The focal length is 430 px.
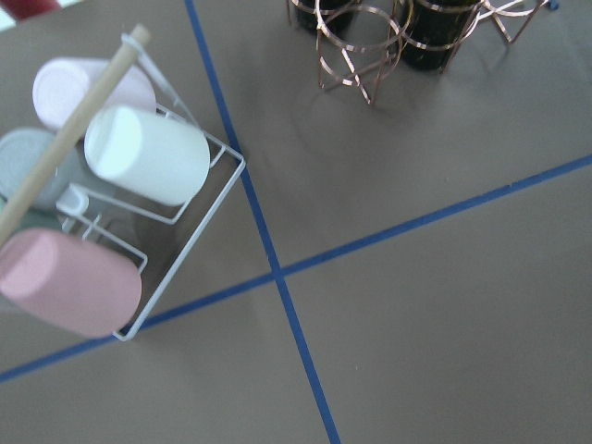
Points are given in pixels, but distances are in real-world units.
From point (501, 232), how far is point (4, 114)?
1.912 feet

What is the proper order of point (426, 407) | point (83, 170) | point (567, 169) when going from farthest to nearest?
point (567, 169), point (426, 407), point (83, 170)

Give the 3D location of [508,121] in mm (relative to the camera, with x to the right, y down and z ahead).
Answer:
(234, -114, 475)

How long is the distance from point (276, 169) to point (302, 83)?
0.106 meters

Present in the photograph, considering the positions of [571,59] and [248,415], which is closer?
[248,415]

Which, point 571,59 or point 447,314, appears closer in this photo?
point 447,314

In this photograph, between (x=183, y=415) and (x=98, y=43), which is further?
(x=98, y=43)

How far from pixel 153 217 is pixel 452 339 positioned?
34.0 cm

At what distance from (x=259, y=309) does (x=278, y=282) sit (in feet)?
0.114

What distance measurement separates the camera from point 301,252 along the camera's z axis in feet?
1.516

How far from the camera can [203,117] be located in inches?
19.46

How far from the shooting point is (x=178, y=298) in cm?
46.0

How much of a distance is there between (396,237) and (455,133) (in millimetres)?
134

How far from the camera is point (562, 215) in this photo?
0.454 meters

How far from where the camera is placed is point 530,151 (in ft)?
1.536

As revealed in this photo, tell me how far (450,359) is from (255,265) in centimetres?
22.2

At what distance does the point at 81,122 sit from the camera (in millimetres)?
302

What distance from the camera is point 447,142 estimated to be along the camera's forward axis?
0.474 meters

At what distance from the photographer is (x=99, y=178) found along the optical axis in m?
0.350

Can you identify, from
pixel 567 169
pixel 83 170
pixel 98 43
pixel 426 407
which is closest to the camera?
pixel 83 170

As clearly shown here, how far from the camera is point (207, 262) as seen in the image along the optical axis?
0.465 m

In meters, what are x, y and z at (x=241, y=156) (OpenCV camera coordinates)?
(-0.060, -0.075, 0.476)

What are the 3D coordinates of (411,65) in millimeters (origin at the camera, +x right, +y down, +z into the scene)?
(129, -180, 485)
